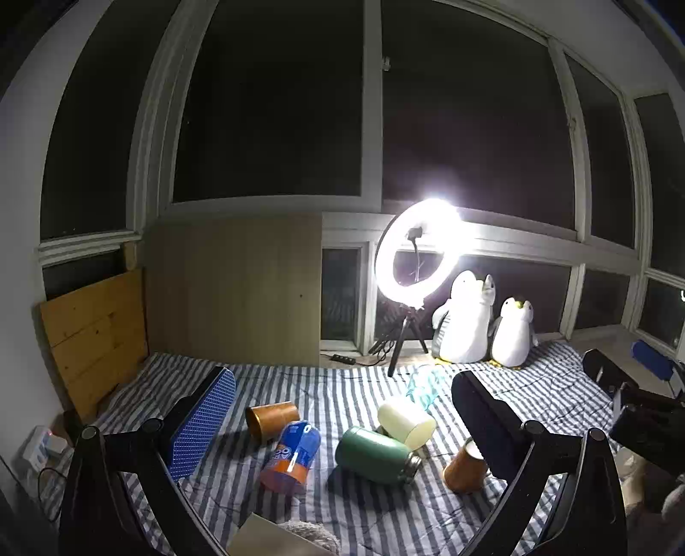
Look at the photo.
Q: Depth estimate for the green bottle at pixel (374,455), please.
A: 0.331 m
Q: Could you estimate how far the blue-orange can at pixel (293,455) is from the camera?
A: 0.327 m
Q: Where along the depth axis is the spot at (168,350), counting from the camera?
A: 0.667 m
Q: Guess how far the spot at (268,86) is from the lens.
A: 0.611 m
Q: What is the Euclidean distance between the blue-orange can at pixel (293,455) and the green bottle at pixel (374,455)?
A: 0.119 m
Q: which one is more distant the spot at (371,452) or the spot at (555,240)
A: the spot at (555,240)
